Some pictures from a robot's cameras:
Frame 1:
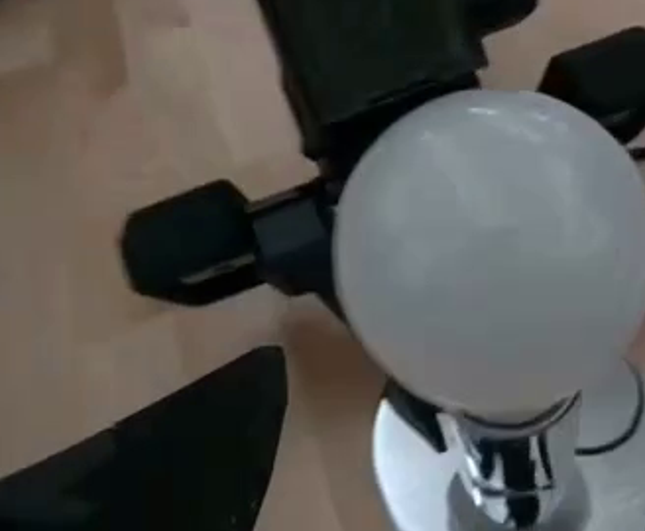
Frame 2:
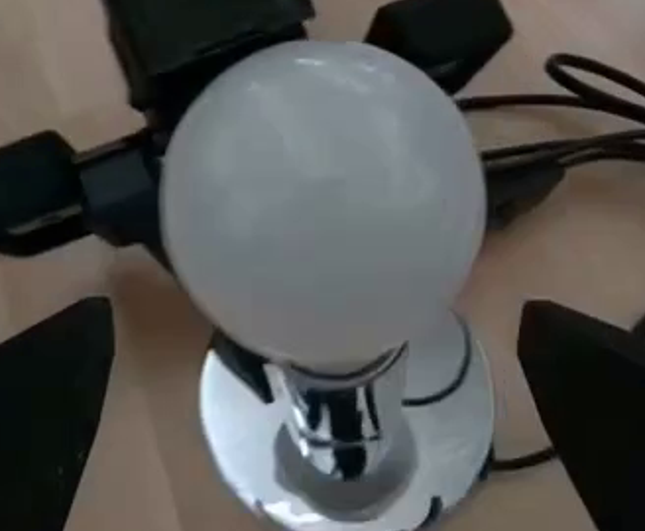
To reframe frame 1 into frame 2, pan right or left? Right
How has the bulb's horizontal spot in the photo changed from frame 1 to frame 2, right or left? Left
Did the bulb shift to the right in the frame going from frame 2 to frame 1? Yes
